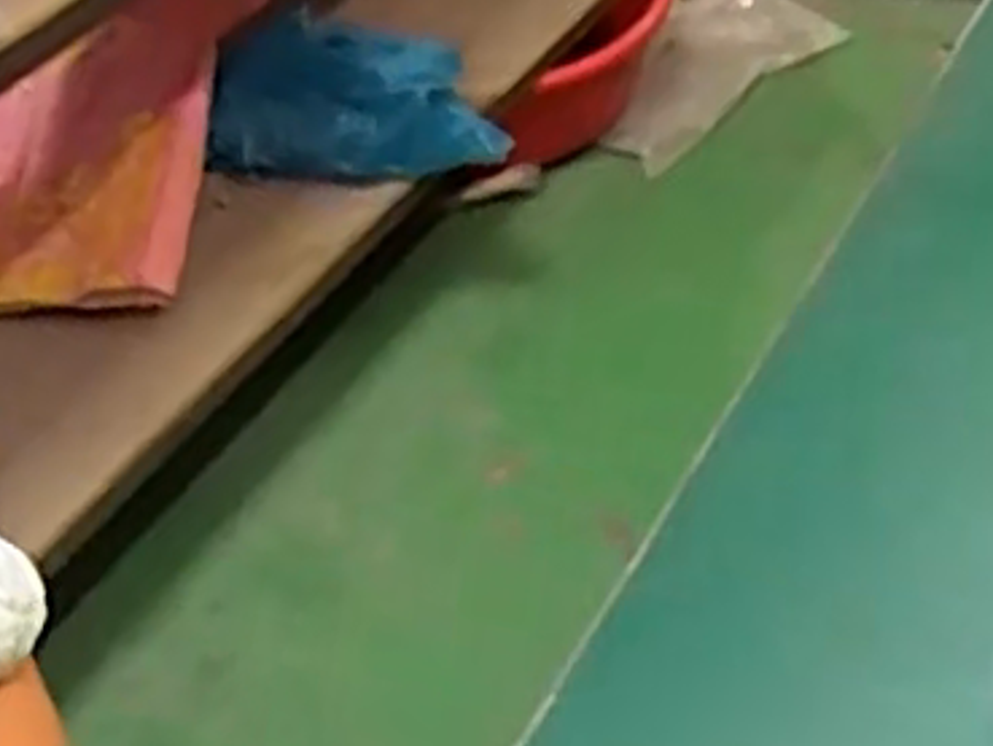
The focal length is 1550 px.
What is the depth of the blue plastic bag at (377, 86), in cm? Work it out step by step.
Edge pixels: (209, 112), (509, 137)
True size ~ 27.7 cm
Size in pixels = sqrt((509 - 209)**2 + (137 - 112)**2) = 301 px
Depth = focal length * true size / size in pixels = 1550 * 27.7 / 301 = 142.6 cm
